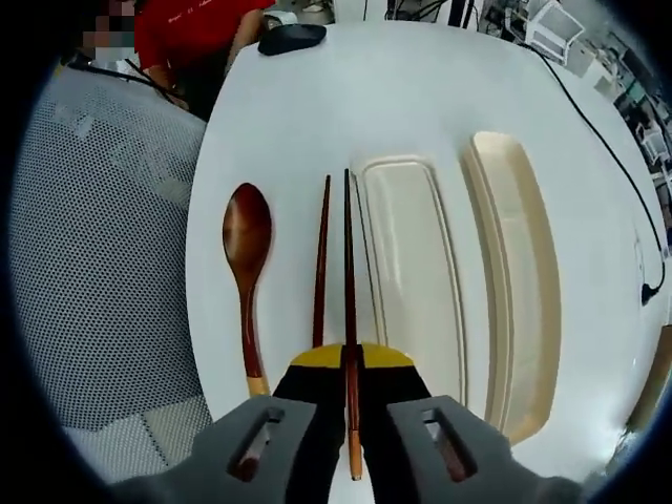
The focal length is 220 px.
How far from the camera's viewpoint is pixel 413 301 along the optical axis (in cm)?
13.0

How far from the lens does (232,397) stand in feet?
0.404

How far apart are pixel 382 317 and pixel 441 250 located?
57 millimetres

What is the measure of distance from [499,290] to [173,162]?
0.976 feet

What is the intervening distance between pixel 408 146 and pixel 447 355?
15.3 centimetres

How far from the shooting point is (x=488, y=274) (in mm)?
128

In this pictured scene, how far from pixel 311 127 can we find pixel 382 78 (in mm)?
99

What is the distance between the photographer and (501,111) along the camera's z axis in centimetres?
16.1

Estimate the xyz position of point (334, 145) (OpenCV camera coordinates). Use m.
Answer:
(-0.010, -0.078, 0.161)

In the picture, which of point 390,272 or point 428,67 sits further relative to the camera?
point 428,67

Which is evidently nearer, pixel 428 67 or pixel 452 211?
pixel 452 211

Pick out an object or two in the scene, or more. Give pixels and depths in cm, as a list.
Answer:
- case (415, 272): 13.4 cm

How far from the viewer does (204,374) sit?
12.8cm

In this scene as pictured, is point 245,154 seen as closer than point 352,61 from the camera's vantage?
Yes

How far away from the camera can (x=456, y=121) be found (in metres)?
0.160

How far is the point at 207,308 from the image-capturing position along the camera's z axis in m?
0.140

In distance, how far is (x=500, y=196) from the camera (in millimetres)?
133

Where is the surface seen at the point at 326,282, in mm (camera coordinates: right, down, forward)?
(-13, 23, 138)
